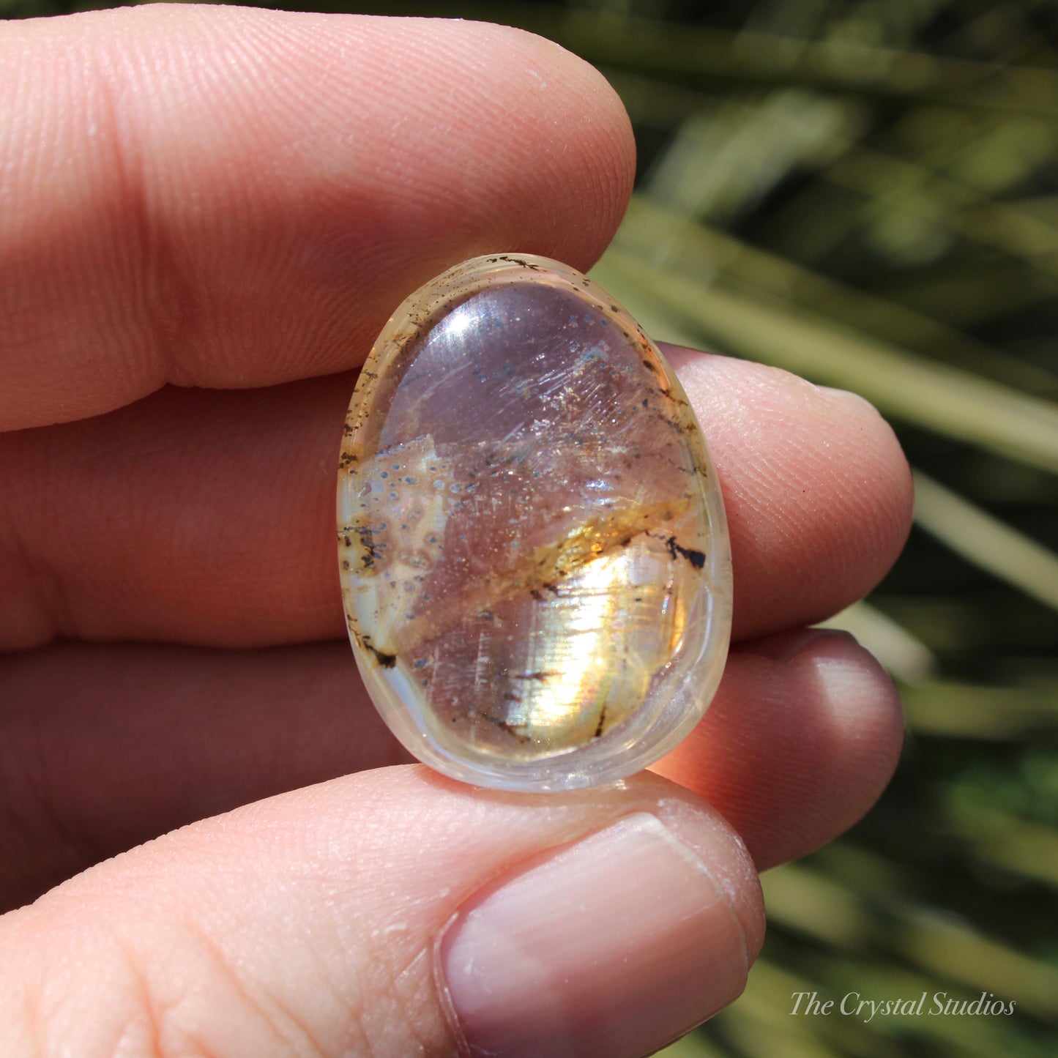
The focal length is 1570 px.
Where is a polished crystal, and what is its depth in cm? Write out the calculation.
Position in the image: (529, 534)
Edges: (491, 259), (567, 788)
Apparent size = sqrt((567 - 491)^2 + (788 - 259)^2) = 534 px
Real size: about 3.1 cm
Distance = focal length * real size / apparent size = 1570 * 3.1 / 534 = 9.1 cm
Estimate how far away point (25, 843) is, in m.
0.111
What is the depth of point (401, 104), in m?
0.096
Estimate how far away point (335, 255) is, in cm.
9.7
